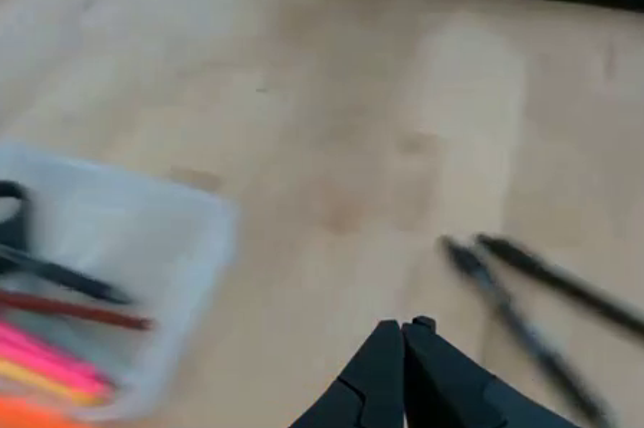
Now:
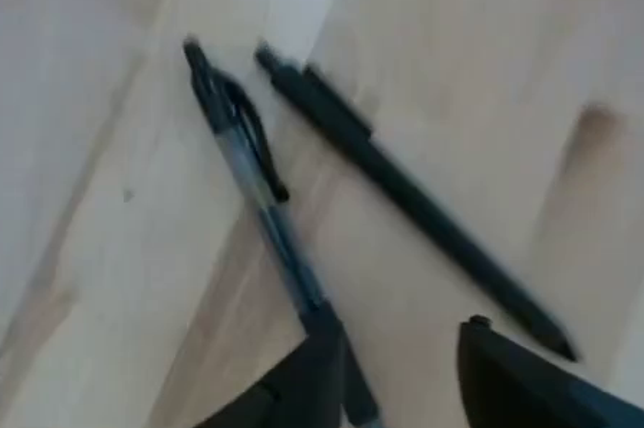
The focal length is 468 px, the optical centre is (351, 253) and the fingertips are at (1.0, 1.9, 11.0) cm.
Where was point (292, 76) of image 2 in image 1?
[499, 243]
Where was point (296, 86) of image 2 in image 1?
[502, 247]
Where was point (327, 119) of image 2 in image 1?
[519, 261]
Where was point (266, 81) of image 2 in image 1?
[484, 248]
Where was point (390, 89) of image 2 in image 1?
[546, 242]
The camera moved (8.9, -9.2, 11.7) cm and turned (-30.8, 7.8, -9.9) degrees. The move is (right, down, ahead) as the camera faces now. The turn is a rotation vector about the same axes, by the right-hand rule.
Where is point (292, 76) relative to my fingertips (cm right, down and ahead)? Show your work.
Match in image 1: (499, 243)
Lens distortion: small
With the camera's turn undone = (499, 243) rotated by (30.8, -7.8, 9.9) degrees = (471, -7)
Disparity in x = 471 - 292 = 179 px
Pixels from centre = 471 - 351 = 120 px
Depth = (focal length * move right - pixels from centre * move ahead) / disparity = (468 * 8.9 - 120 * 11.7) / 179 = (4165.2 - 1404) / 179 = 2761.2 / 179 = 15.4 cm
Right of the camera = (x - centre x) * depth / focal length = (292 - 351) * 15.4 / 468 = -1.9 cm
Down from the camera = (y - centre y) * depth / focal length = (76 - 253) * 15.4 / 468 = -5.8 cm
Offset = (right, down, depth) - fingertips = (-1.9, -5.8, 15.4) - (1.0, 1.9, 11.0) = (-2.9, -7.7, 4.4) cm
Between the fingers? no
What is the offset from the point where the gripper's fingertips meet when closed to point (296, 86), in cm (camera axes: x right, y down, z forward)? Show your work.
Match in image 1: (502, 247)
Lens distortion: small
With the camera's turn undone = (502, 247) rotated by (30.8, -7.8, 9.9) degrees = (473, -1)
Disparity in x = 473 - 296 = 177 px
Pixels from centre = 473 - 351 = 122 px
Depth = (focal length * move right - pixels from centre * move ahead) / disparity = (468 * 8.9 - 122 * 11.7) / 177 = (4165.2 - 1427.4) / 177 = 2737.8 / 177 = 15.5 cm
Right of the camera = (x - centre x) * depth / focal length = (296 - 351) * 15.5 / 468 = -1.8 cm
Down from the camera = (y - centre y) * depth / focal length = (86 - 253) * 15.5 / 468 = -5.5 cm
Offset = (right, down, depth) - fingertips = (-1.8, -5.5, 15.5) - (1.0, 1.9, 11.0) = (-2.8, -7.4, 4.5) cm
Between the fingers? no
